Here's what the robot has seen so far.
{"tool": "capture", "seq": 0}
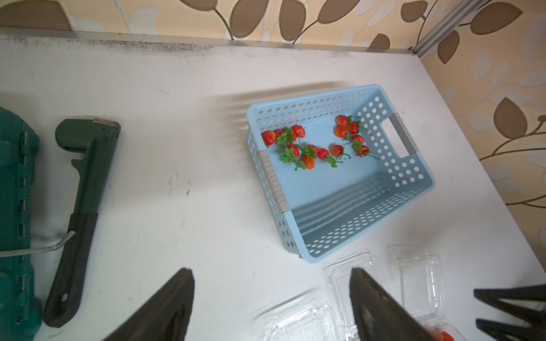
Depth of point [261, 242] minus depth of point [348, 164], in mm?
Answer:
around -101 millimetres
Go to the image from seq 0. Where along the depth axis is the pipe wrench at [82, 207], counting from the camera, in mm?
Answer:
around 227 millimetres
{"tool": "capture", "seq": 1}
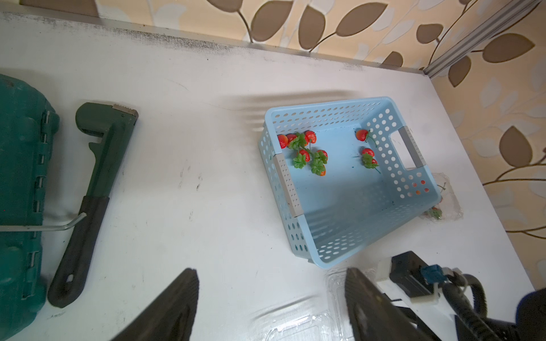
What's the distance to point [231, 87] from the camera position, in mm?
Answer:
around 363 millimetres
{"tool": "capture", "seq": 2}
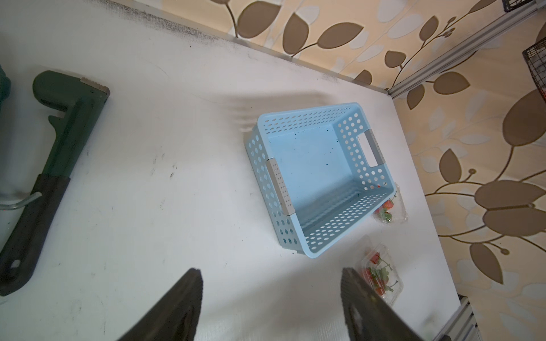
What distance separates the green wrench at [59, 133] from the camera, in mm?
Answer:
around 213 millimetres
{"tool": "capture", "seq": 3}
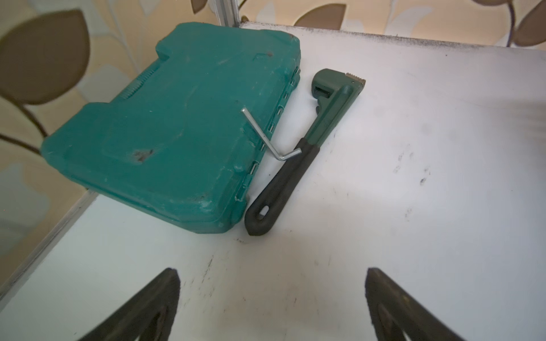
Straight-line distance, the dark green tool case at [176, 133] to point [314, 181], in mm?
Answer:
around 136 millimetres
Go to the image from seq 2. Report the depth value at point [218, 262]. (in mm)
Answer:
around 276 millimetres
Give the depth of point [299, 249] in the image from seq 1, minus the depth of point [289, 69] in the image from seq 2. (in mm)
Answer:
-199 millimetres
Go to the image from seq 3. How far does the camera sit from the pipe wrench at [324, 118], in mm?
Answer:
around 218 millimetres
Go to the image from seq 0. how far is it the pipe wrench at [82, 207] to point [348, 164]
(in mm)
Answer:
around 422 millimetres
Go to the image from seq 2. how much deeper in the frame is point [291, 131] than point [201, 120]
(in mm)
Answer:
around 82 millimetres
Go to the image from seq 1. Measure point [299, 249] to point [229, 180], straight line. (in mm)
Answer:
around 145 millimetres
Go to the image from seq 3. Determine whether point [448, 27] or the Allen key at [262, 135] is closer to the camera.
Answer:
the Allen key at [262, 135]
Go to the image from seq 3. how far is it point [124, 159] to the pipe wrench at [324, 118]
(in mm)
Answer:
around 197 millimetres
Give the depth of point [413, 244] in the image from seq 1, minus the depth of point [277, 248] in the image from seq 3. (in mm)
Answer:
232 millimetres
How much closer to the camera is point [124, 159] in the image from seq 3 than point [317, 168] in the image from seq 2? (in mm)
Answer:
271 millimetres
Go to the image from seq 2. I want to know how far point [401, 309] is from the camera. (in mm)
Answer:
around 445 millimetres
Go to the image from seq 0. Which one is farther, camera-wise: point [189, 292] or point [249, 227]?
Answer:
point [249, 227]
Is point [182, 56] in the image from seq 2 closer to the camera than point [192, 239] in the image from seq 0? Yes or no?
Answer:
no
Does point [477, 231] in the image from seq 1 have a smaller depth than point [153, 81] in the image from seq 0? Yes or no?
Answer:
no
